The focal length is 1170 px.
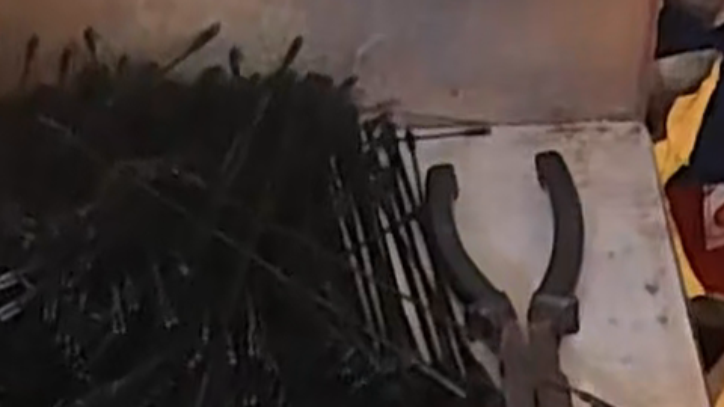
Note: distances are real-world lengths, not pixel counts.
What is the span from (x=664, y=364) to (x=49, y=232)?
23.1cm

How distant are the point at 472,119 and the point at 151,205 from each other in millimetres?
203

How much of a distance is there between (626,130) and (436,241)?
0.430 ft

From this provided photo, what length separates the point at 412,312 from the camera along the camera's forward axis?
1.460ft

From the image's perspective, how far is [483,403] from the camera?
41.6 cm

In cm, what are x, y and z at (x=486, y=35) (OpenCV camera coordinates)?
(5.8, -7.9, 54.9)

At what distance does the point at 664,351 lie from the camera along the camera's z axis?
0.443 metres

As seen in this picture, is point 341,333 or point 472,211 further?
point 472,211

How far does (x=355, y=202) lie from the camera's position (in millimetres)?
515

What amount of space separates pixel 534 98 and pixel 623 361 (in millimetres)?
170

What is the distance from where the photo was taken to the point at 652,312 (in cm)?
46.2

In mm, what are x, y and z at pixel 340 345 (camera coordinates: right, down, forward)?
(-8, 51, 417)

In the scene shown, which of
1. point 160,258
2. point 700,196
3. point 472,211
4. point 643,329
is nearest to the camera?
point 160,258

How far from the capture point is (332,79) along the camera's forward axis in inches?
22.62

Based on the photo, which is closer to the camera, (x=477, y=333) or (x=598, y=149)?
(x=477, y=333)

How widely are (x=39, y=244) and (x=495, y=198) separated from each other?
21.7cm

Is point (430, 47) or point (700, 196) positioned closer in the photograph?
point (430, 47)

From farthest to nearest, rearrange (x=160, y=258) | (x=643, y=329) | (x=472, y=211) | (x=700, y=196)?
(x=700, y=196) > (x=472, y=211) > (x=643, y=329) > (x=160, y=258)

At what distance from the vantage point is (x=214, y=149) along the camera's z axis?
1.663 ft

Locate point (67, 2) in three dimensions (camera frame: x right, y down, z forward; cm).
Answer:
(-13.8, -9.4, 55.1)

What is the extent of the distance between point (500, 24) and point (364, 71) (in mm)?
71

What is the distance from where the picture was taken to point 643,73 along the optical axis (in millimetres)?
557

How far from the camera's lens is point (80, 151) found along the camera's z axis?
46.3 cm
